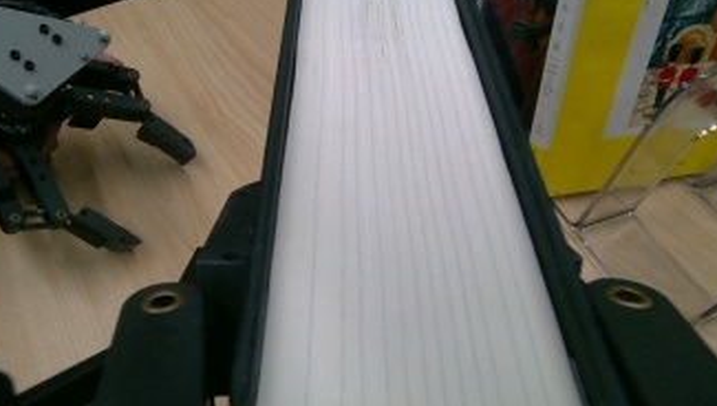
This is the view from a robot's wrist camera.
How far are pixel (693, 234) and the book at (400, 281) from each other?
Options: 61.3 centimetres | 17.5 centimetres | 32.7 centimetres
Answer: 32.7 centimetres
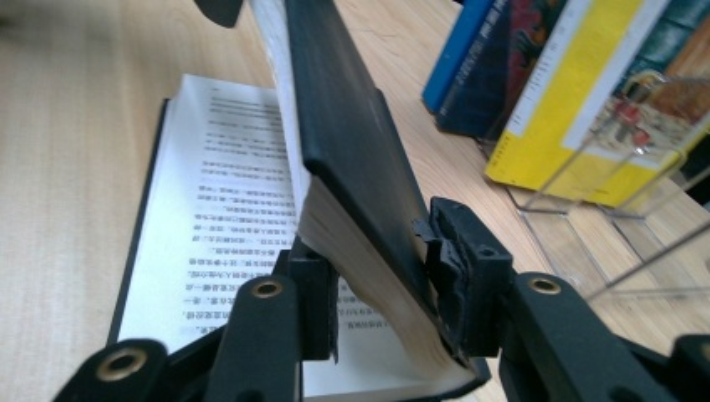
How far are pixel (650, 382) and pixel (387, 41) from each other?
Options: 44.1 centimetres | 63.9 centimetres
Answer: 44.1 centimetres
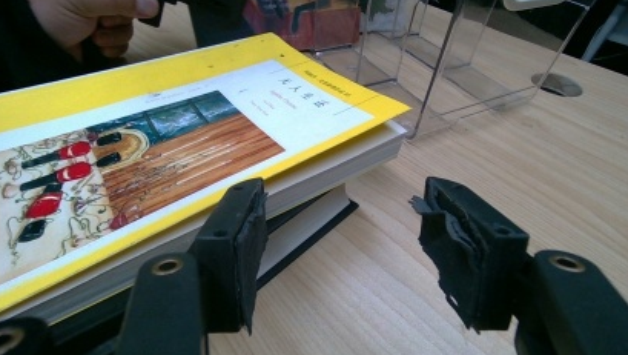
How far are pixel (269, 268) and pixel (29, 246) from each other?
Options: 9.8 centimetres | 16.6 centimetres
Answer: 9.8 centimetres
